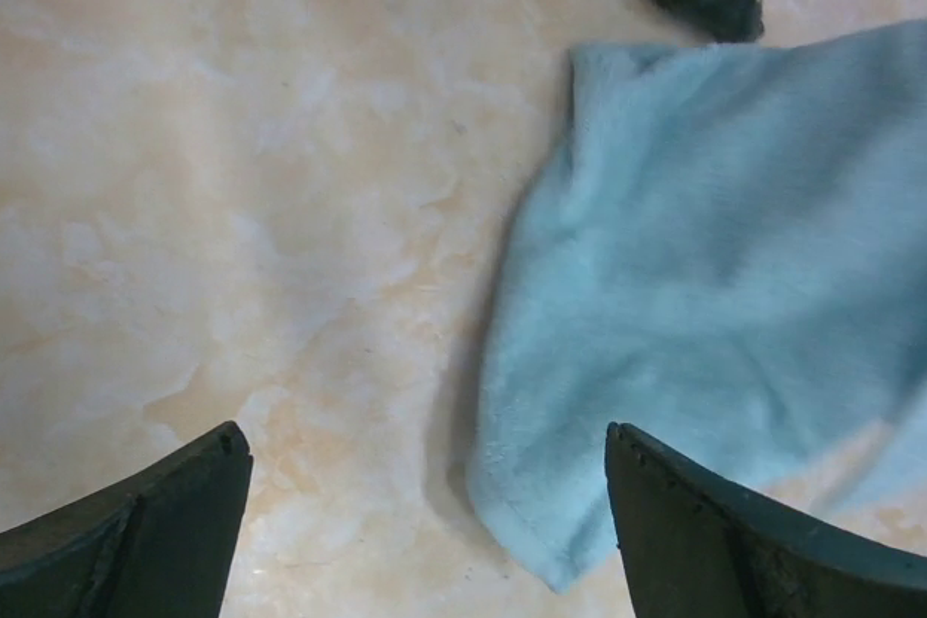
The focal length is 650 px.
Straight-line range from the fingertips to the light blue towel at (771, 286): 269 mm.
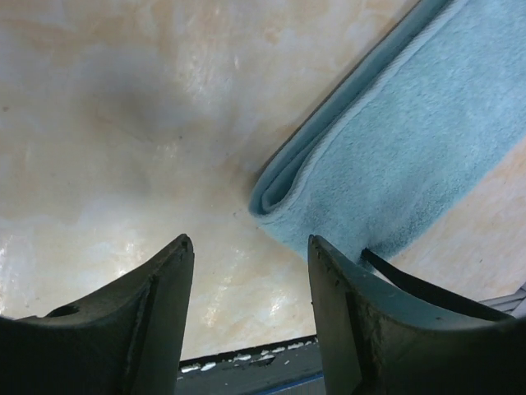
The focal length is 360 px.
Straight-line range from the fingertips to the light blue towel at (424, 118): 136 mm.
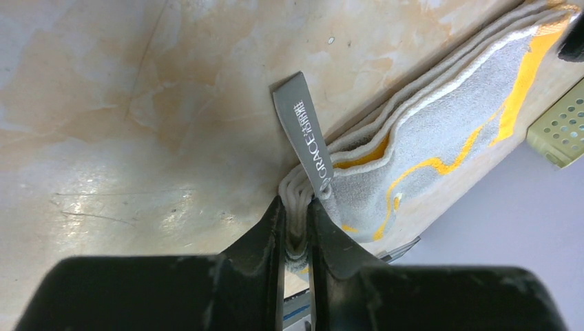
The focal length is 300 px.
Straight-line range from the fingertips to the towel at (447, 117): 98 mm.
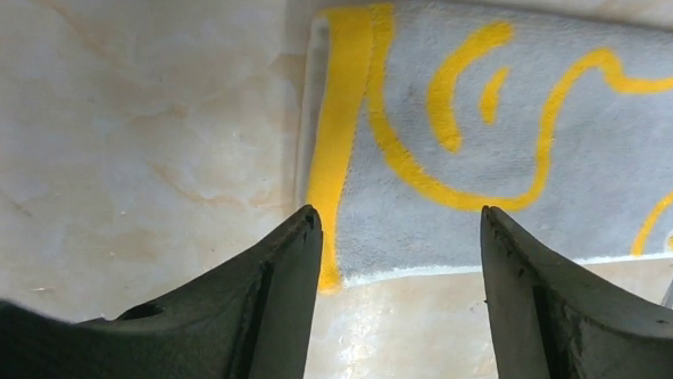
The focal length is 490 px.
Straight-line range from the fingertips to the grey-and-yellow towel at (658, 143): 158 mm.
